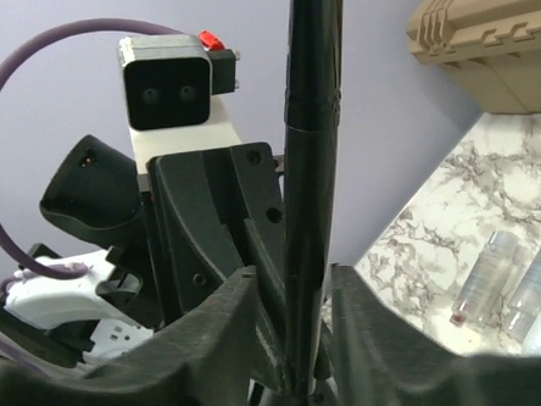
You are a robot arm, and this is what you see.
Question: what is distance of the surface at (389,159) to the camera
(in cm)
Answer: 85.0 cm.

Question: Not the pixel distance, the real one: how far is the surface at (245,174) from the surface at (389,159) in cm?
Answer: 66.1 cm.

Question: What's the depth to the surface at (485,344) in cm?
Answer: 52.2 cm.

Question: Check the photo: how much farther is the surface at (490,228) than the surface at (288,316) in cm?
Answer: 46.8 cm.

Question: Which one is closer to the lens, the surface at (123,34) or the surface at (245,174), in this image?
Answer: The surface at (245,174).

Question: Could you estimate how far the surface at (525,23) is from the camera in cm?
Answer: 50.4 cm.

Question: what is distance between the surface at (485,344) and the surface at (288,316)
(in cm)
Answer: 45.6 cm.

